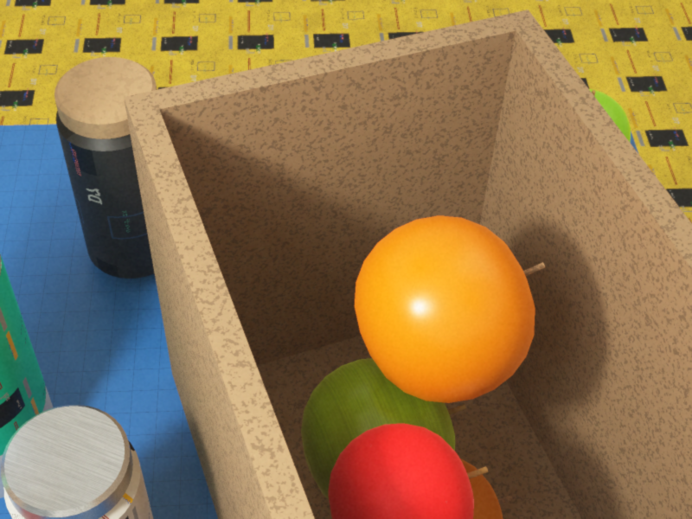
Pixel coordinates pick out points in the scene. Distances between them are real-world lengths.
the spot at x=334, y=240 distance from the spot at x=384, y=57: 121 millimetres
distance to the jar at pixel x=105, y=162 minus distance to the spot at x=466, y=258: 169 millimetres
which nearer the spot at x=334, y=240 vs the spot at x=173, y=73: the spot at x=334, y=240
Euclidean the jar at pixel x=105, y=162–the spot at x=129, y=201: 35 millimetres
the spot at x=129, y=201 or the spot at x=384, y=57 farther away: the spot at x=129, y=201
